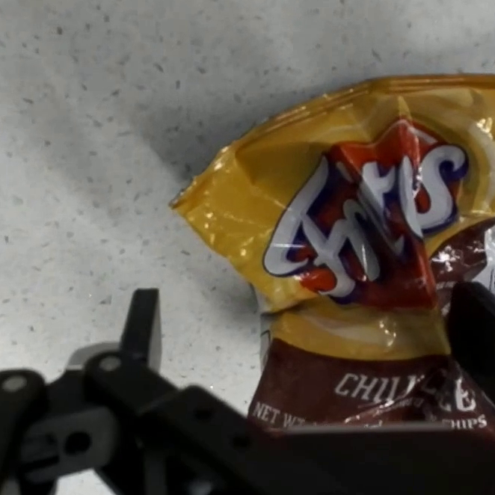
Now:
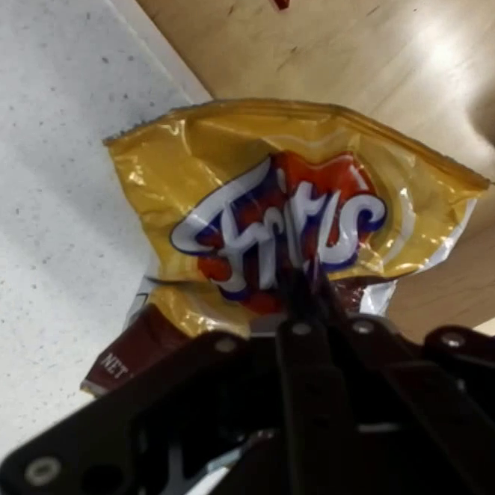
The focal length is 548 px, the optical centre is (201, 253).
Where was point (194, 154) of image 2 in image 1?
moved
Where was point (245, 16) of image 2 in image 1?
out of view
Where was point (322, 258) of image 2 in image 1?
moved
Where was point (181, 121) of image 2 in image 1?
moved
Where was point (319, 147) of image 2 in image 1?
moved
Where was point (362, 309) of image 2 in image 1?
moved
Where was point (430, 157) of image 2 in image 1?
moved
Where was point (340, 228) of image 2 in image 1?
moved
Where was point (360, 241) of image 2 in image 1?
moved
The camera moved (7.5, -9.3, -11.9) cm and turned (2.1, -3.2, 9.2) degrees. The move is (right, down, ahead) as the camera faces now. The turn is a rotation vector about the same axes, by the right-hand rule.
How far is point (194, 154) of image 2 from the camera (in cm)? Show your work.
Match in image 1: it moved, so can't triangulate
Estimated depth ≈ 16.5 cm
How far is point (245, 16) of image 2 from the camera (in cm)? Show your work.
Match in image 1: out of view, so can't triangulate
Estimated depth ≈ 36.0 cm
